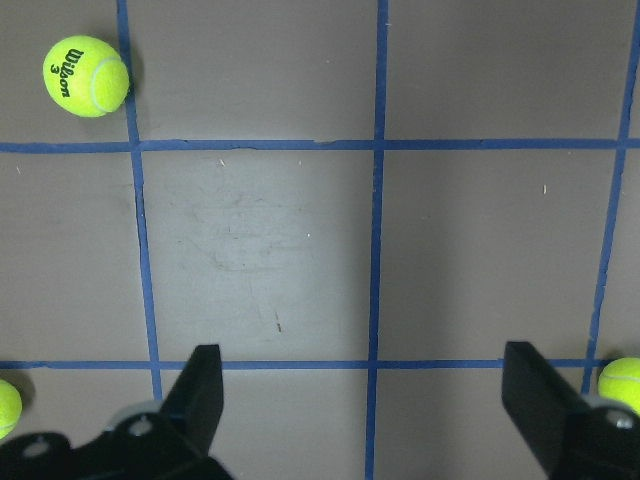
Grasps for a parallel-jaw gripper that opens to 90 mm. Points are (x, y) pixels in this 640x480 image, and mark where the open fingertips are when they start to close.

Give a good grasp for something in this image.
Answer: [[88, 128], [94, 25]]

